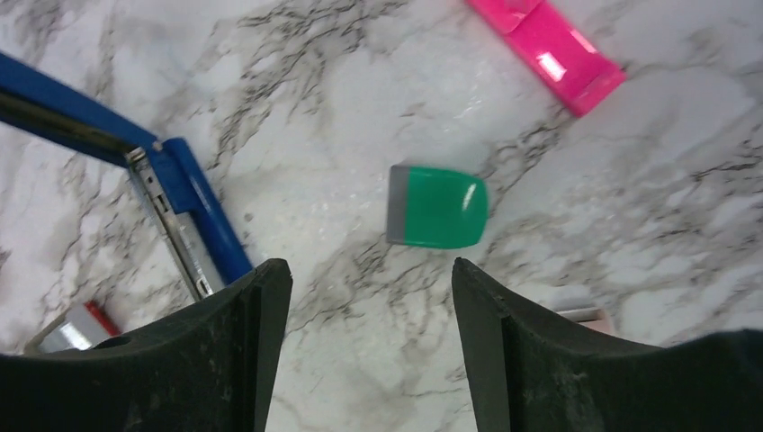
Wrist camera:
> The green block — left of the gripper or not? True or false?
False.
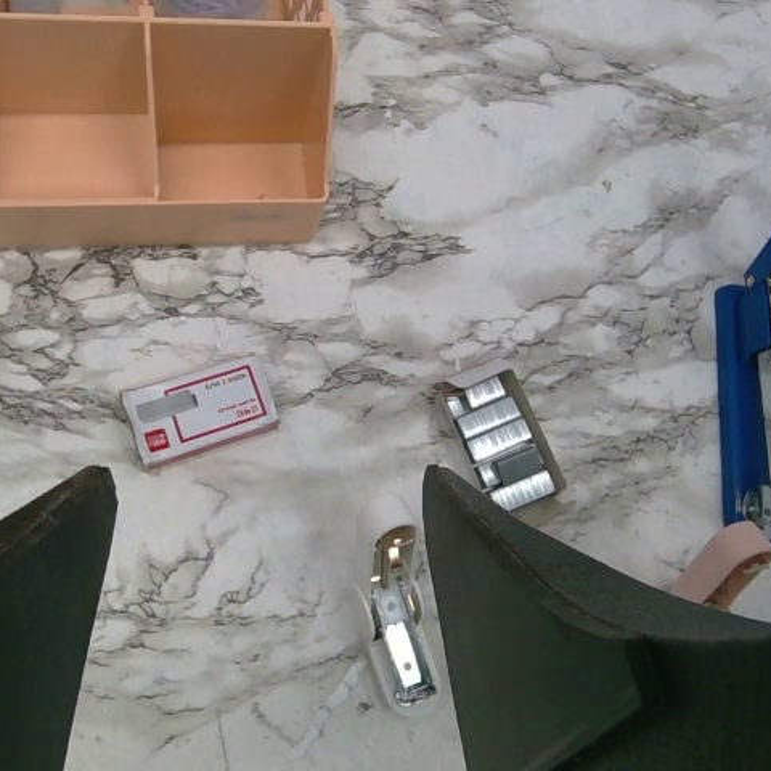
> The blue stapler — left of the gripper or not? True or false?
False.
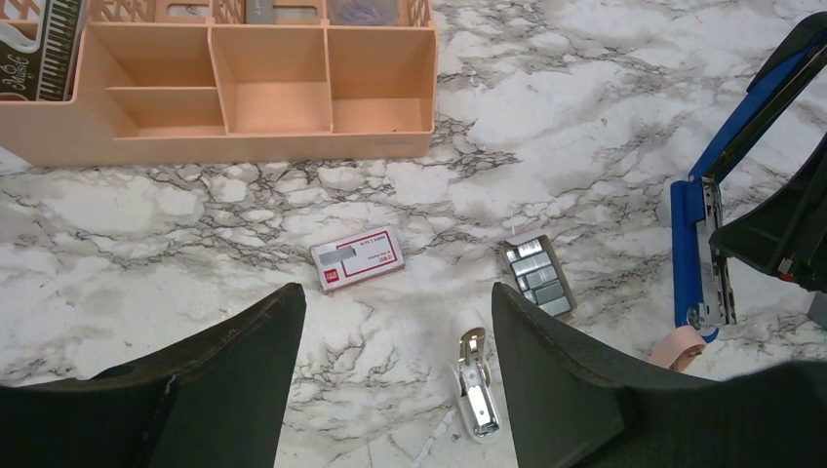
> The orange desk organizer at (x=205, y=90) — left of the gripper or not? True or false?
True.
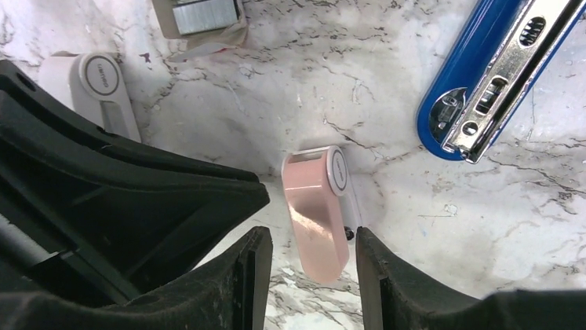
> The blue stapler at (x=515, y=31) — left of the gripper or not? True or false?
False.
